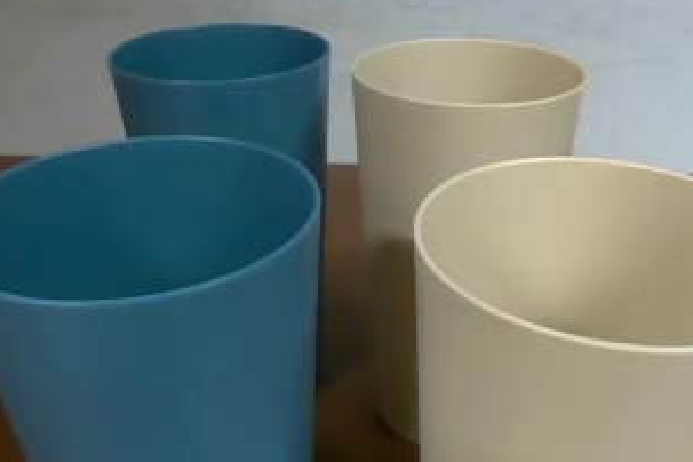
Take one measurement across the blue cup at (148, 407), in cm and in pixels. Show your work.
Actual size: about 7.4 cm
Edge pixels: (4, 403), (311, 413)
Size in the image = sqrt((311 - 4)^2 + (413 - 403)^2) = 307 px
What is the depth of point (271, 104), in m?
0.279
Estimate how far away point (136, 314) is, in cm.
14.8
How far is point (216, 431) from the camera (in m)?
0.173
